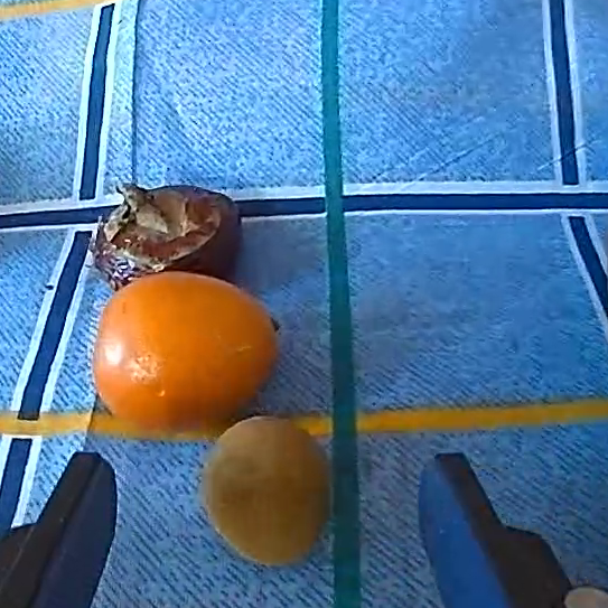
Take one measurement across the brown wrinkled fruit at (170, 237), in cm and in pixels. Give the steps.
Physical size ≈ 4.0 cm
Edge pixels: (93, 237), (240, 237)
Apparent size = 240 - 93 = 147 px
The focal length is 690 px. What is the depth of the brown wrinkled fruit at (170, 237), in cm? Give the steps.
Distance = focal length · physical size / apparent size = 690 · 4.0 / 147 = 18.8 cm
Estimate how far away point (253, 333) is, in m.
0.151
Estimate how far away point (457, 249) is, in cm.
19.8
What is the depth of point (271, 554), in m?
0.130
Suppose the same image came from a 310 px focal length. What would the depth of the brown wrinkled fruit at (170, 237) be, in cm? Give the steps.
Distance = focal length · physical size / apparent size = 310 · 4.0 / 147 = 8.4 cm
